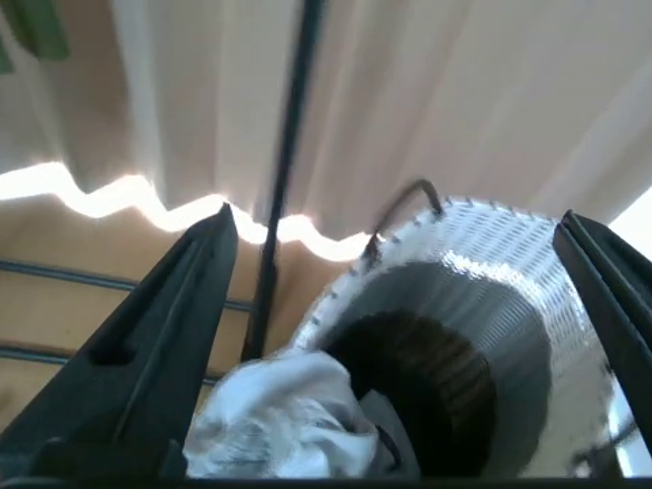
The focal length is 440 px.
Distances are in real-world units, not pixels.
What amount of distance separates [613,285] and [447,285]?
0.651 meters

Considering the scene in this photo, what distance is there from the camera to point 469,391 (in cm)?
79.7

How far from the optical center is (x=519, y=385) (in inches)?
27.07

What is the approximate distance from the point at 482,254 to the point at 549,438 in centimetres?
26.5

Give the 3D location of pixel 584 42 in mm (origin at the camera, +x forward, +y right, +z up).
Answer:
(617, 387, 303)

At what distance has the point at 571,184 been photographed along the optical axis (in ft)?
2.744

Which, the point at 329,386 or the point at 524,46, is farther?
the point at 524,46

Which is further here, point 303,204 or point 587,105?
point 303,204

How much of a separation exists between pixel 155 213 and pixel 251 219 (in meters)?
0.203

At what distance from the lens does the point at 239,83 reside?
0.746 meters

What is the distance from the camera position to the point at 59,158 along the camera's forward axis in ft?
3.012

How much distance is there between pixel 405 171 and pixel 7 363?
76.6cm

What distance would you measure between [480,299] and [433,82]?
0.373 metres

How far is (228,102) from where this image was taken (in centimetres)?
77.8

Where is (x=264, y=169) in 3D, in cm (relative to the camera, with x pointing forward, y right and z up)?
(89.5, -12.0, 15.1)

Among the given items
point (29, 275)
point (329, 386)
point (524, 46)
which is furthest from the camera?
point (29, 275)

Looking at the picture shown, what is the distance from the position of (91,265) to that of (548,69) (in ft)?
2.927

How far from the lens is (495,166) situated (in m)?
0.822

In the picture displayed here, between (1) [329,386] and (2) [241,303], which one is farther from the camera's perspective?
(2) [241,303]

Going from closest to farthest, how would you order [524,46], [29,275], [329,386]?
1. [329,386]
2. [524,46]
3. [29,275]

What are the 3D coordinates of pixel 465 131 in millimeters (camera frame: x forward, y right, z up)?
(767, 251, 204)

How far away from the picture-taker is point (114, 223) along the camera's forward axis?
3.121 feet

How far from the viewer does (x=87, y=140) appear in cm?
87.8
